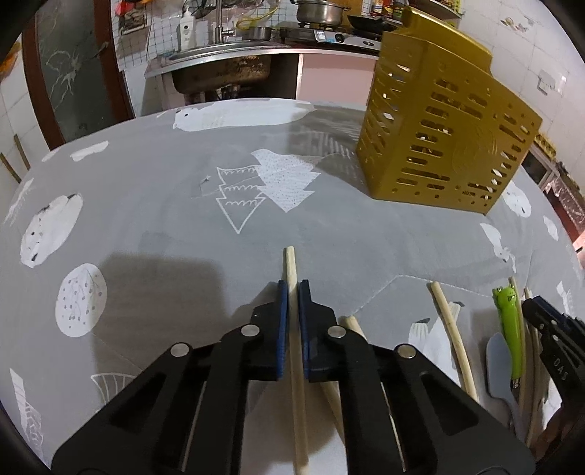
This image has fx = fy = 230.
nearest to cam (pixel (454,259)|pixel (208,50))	pixel (454,259)
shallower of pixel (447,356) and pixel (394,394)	pixel (394,394)
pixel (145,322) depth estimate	102 millimeters
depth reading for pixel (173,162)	181 millimeters
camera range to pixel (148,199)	154 millimeters
